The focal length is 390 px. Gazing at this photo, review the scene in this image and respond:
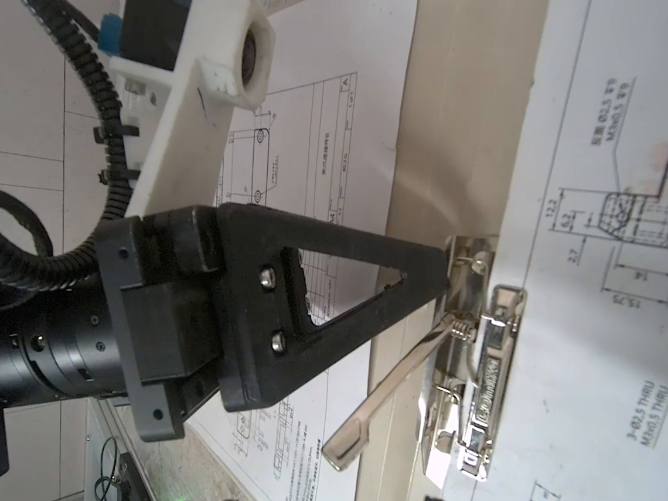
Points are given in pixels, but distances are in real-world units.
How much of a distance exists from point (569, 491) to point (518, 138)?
0.117m

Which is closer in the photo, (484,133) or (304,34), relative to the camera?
(484,133)

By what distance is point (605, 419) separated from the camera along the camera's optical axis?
0.404ft

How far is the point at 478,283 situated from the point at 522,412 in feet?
0.157

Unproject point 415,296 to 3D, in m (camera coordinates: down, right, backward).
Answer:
(0.018, 0.032, -0.154)

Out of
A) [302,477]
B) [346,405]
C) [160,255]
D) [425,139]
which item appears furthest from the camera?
[302,477]

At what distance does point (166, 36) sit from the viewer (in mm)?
153

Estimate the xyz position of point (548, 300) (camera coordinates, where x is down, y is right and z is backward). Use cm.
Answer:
(1.7, 7.5, -13.8)

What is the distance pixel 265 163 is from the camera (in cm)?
26.9

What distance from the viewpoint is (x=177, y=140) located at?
6.04 inches

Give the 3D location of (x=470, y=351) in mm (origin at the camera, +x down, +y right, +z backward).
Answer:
(39, 56, -158)

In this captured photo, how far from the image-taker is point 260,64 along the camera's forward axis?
0.177 meters

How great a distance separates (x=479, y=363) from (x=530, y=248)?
46mm

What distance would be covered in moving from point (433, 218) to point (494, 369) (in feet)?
0.207

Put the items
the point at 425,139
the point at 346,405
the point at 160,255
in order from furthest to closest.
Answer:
the point at 346,405 > the point at 425,139 > the point at 160,255

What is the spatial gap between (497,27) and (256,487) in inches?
11.50

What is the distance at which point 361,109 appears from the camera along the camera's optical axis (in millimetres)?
206

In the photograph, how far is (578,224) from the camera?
13.2 centimetres

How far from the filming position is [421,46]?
0.180 m

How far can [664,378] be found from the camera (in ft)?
0.372

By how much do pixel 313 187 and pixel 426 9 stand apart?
0.318ft

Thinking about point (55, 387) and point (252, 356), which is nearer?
point (252, 356)

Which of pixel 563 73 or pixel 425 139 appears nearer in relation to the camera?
pixel 563 73
